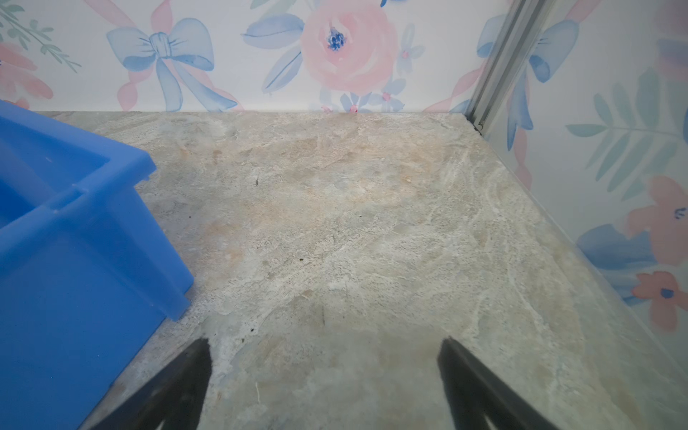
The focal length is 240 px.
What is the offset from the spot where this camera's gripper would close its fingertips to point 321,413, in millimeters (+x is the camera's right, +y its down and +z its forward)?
(-2, 63, 52)

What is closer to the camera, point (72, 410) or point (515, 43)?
point (72, 410)

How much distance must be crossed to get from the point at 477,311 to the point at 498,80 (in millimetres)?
360

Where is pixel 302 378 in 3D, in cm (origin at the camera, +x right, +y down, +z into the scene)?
(-1.6, 10.1, 15.8)

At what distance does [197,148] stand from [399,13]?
32.8 centimetres

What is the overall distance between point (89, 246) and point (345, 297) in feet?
0.514

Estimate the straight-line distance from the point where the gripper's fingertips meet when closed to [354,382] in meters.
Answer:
0.084

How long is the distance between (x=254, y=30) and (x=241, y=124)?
12.3 cm

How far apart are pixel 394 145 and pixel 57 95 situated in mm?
532

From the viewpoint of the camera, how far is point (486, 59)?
0.382 metres

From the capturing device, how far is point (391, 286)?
0.657ft

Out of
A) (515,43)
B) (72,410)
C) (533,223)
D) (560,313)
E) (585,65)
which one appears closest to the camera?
(72,410)

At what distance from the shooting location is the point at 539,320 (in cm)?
18.5

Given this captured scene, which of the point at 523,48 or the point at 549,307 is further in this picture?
the point at 523,48

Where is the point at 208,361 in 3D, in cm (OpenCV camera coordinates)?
(-4.5, 5.2, 9.1)

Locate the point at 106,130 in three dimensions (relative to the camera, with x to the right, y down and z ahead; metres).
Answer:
(-0.308, -0.110, 0.339)

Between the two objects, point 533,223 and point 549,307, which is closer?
point 549,307

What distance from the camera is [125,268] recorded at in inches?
5.10

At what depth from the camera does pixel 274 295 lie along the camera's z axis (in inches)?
7.62

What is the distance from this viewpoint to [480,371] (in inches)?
2.90

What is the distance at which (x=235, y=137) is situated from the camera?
334mm

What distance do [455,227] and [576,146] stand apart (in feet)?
0.635

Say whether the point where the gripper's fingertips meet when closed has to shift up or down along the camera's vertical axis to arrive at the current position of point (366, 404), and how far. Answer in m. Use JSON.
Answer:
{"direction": "down", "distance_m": 0.061}

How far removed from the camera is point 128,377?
156 mm

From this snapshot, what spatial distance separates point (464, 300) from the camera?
0.635 ft

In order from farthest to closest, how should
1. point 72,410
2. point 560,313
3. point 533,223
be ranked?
point 533,223 → point 560,313 → point 72,410

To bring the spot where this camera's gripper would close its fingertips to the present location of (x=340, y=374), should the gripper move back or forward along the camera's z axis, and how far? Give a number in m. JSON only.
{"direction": "forward", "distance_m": 0.066}
